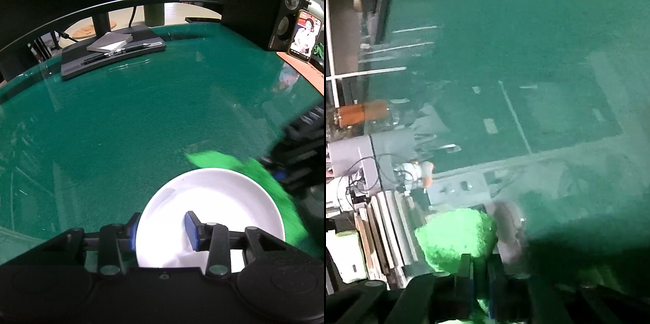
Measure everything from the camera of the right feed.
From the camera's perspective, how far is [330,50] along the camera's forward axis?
1430mm

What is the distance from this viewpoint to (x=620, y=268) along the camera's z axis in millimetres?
104

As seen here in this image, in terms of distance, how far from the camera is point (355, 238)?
0.570m

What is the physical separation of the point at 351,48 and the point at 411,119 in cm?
154.6

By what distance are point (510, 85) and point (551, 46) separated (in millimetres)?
35

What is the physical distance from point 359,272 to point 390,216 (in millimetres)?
137

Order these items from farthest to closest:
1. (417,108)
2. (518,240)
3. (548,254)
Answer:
(417,108) > (518,240) > (548,254)

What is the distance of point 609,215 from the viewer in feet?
0.347

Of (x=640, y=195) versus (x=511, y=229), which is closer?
(x=640, y=195)

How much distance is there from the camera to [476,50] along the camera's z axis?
0.169 metres

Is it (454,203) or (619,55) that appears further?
(454,203)

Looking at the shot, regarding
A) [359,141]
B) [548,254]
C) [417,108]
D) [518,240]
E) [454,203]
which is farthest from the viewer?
[359,141]

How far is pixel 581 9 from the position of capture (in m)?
0.099

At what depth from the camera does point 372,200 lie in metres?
0.565

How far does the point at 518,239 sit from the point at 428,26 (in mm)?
171

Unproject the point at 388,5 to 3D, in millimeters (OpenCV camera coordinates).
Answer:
(-114, -186, 321)

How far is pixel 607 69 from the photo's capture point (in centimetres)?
9.6

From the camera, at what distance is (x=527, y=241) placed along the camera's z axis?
15.9 centimetres

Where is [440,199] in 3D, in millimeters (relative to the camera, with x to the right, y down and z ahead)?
(-42, 33, 272)

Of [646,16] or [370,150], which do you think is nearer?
[646,16]

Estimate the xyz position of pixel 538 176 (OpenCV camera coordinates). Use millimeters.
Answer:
(23, 6, 142)

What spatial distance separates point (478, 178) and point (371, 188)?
43.5 centimetres

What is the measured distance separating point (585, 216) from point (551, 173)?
0.025 metres
